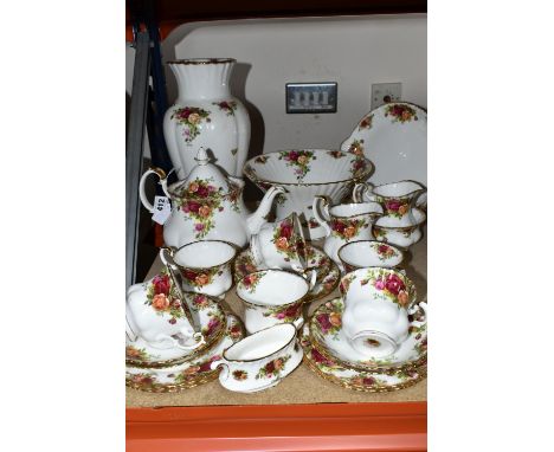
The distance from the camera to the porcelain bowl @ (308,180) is 6.1 ft.
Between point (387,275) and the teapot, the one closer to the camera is point (387,275).
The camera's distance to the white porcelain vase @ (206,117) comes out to 5.7 ft.
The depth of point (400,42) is 6.6 ft.
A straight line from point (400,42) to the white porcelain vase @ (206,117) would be 1.7 ft long.
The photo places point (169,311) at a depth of 4.7 ft.
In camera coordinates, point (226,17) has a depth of 6.5 ft.
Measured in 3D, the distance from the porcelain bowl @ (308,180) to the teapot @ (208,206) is 0.9 ft.
